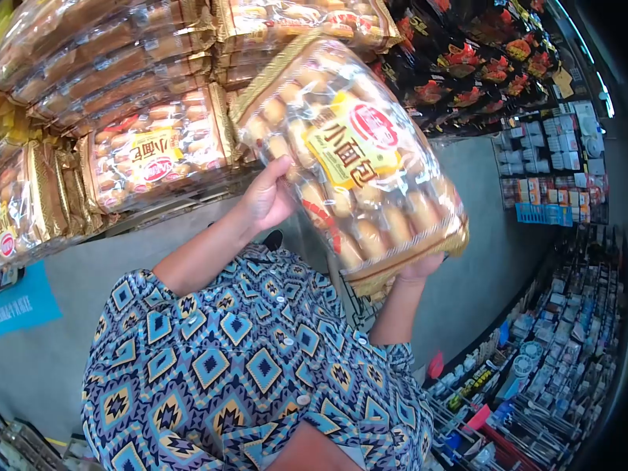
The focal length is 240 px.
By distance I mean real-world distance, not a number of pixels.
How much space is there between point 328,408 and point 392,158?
26.9 cm

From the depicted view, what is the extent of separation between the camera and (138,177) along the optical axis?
36.6 cm

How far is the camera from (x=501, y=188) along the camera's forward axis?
2410 millimetres

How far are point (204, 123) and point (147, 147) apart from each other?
123mm

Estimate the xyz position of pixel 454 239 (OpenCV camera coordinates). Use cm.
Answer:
(17.4, 0.5, 26.1)

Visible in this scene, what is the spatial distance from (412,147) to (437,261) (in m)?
0.228

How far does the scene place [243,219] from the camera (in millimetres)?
347

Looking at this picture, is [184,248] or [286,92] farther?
[184,248]

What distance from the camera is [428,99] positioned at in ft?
1.646

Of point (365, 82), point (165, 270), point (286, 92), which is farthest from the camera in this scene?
point (165, 270)

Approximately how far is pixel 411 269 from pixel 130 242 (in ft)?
4.864

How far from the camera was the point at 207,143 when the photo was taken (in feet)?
1.332

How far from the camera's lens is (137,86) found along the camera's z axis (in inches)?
10.91

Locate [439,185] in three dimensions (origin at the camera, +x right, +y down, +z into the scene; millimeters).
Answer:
(149, -58, 252)

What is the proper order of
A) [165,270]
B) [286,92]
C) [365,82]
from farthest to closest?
[165,270] → [286,92] → [365,82]

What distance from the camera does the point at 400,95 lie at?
0.471 meters

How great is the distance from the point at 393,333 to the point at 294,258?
33.0 centimetres

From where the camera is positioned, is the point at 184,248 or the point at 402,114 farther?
the point at 184,248

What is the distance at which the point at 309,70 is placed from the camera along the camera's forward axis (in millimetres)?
259

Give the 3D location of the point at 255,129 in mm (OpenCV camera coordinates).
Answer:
(-80, -153, 315)

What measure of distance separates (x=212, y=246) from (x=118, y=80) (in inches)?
13.14

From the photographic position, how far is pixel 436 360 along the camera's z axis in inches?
84.03
